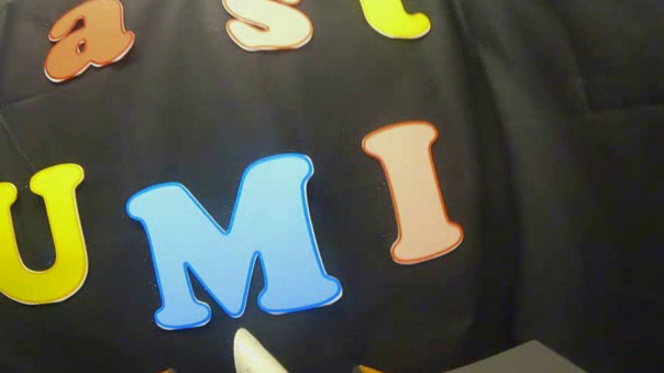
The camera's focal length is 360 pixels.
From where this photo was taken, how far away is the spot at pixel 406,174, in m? Its depth is about 0.701 m.
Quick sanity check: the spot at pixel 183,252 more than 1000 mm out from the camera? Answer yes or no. No.
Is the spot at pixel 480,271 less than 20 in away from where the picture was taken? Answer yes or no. No.
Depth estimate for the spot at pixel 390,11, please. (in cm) It's 74.4 cm away.
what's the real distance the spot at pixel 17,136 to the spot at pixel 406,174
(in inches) approx 31.8 in
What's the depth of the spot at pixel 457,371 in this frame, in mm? It's about 334 mm away.
